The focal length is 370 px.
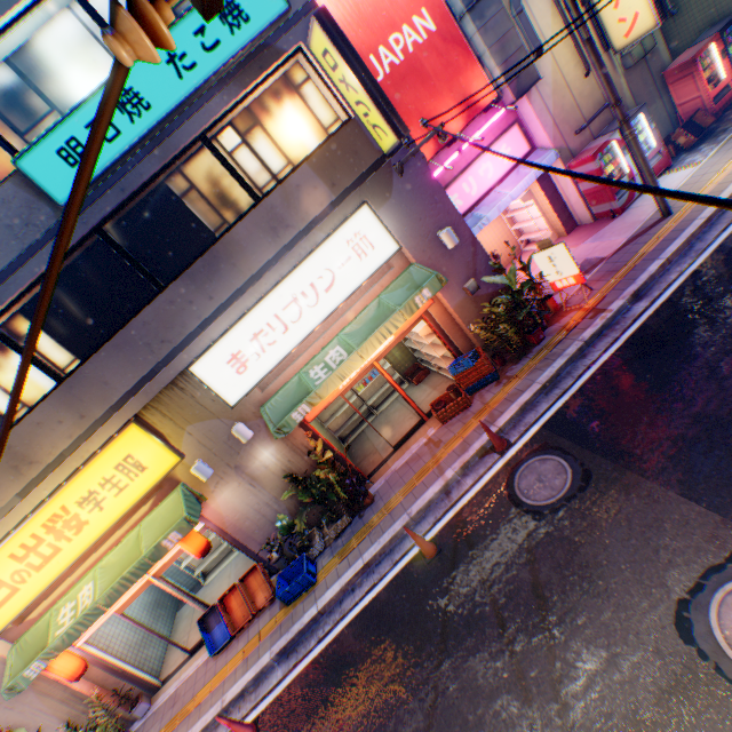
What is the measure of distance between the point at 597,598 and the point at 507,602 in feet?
4.17

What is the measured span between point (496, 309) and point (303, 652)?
8.59 metres

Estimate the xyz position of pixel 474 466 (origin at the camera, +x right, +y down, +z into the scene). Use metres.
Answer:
(2.37, 2.19, 8.02)

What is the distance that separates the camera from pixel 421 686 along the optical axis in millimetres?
5504

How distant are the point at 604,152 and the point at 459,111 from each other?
4598 millimetres

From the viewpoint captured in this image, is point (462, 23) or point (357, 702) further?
point (462, 23)

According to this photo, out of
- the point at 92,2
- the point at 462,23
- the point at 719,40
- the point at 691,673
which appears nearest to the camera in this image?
the point at 691,673

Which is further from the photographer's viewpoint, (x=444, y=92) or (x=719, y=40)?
(x=719, y=40)

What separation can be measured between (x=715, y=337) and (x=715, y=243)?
314 cm

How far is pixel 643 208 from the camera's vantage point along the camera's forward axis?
1058cm

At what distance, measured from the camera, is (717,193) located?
28.9 feet

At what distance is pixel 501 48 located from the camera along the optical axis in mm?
9688

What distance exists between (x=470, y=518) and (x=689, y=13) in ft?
56.7

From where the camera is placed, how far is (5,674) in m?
8.16

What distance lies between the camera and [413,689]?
5.56m

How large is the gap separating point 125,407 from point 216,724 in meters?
6.89

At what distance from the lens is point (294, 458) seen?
9.26m

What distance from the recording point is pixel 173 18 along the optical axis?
3.23ft

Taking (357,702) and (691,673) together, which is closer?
(691,673)

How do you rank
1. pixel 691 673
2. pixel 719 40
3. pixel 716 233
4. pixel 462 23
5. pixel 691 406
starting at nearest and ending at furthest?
pixel 691 673 → pixel 691 406 → pixel 716 233 → pixel 462 23 → pixel 719 40

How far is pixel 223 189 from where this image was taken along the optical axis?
26.2 feet

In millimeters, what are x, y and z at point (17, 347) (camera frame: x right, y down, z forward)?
(-6795, -368, 7141)

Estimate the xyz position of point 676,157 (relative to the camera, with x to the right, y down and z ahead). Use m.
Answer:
(9.74, -6.55, 11.48)
